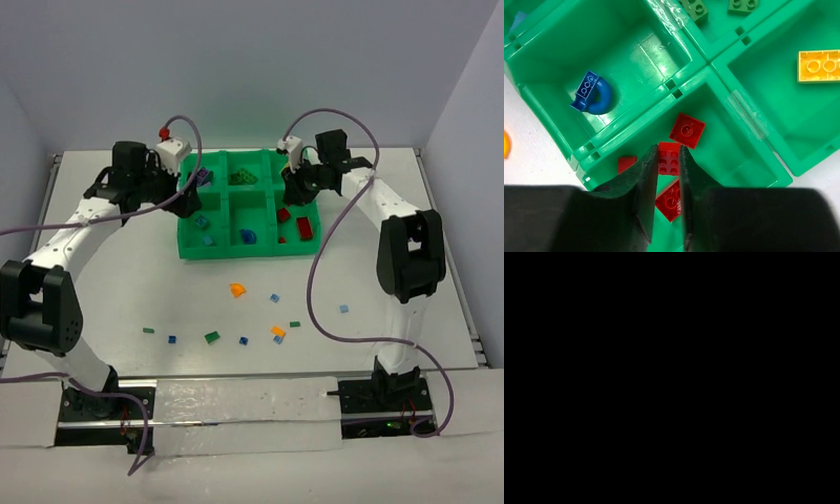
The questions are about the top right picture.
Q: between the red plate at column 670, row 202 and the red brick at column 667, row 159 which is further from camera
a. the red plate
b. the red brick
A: a.
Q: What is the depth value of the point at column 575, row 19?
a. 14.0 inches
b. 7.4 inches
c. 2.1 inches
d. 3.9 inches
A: b.
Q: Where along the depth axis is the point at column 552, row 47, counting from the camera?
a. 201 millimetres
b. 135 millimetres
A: a.
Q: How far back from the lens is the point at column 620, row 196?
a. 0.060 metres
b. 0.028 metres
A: a.
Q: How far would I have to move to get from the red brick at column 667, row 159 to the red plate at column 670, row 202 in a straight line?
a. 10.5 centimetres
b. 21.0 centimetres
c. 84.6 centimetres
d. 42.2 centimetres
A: a.
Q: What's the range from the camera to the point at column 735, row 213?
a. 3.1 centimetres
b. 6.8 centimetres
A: a.
